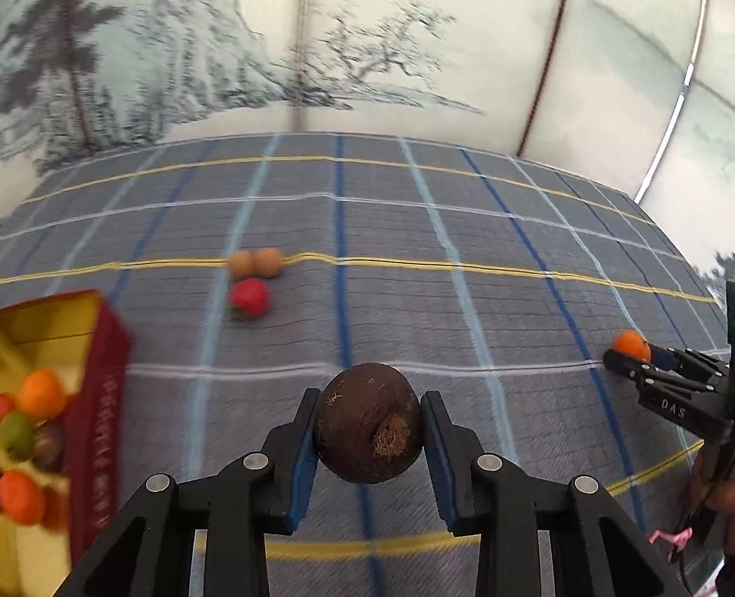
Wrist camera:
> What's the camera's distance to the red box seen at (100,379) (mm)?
149
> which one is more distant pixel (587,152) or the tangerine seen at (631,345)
pixel (587,152)
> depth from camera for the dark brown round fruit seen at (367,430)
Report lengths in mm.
91
